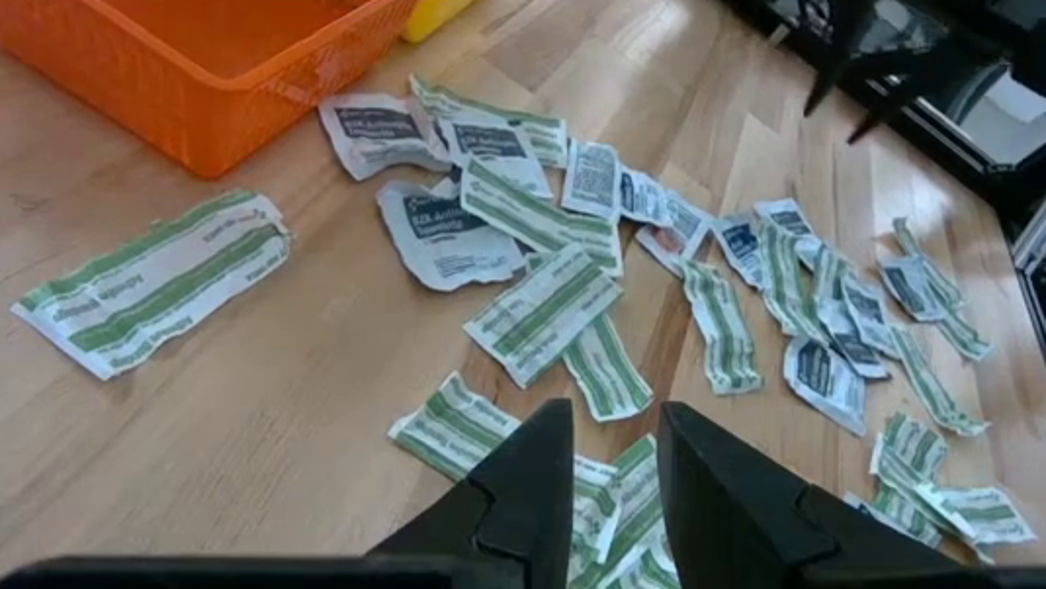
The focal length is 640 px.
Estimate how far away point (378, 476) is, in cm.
20.4
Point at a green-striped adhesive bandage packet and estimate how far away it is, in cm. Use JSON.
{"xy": [130, 302], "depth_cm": 19.7}
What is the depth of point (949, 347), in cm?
45.3
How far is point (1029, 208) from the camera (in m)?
0.675
